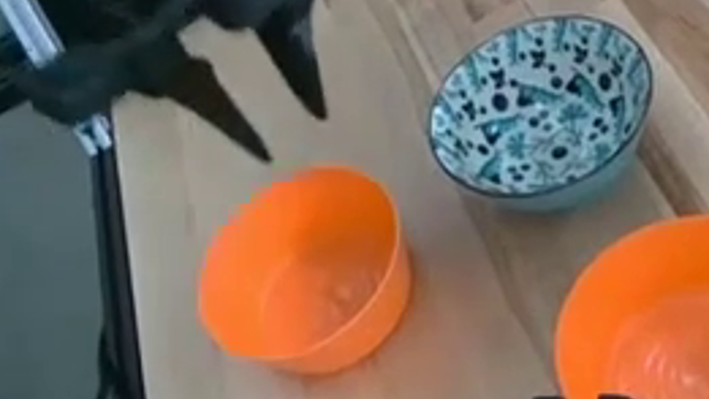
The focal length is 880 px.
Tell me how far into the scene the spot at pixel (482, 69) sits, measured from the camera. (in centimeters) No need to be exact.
The depth is 50 centimeters.
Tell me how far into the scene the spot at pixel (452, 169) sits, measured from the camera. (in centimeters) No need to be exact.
The depth is 46 centimeters.
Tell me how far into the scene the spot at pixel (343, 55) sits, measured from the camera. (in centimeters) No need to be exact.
The depth is 64 centimeters.
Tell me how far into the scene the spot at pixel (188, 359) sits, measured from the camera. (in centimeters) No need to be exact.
The depth is 54 centimeters.
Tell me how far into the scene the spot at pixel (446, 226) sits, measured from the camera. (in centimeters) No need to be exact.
The depth is 51 centimeters.
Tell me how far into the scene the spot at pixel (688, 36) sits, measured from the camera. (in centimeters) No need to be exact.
The depth is 51 centimeters.
